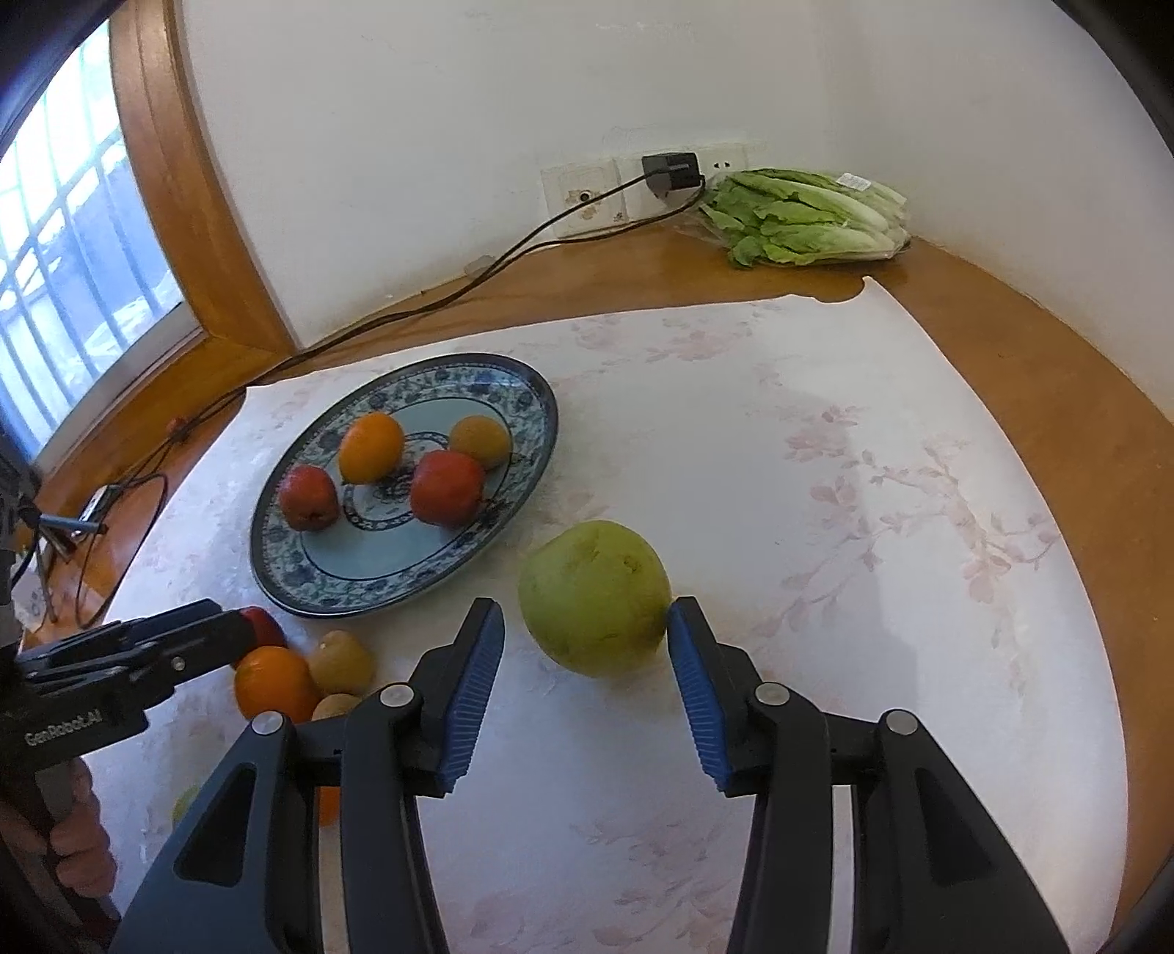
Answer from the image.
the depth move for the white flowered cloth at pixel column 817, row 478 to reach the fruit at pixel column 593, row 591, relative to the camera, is closer
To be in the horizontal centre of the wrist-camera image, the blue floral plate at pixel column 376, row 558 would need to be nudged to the right.
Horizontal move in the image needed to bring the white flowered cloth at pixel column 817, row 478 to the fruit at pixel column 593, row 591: left.
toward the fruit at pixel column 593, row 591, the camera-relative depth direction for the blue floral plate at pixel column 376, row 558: closer
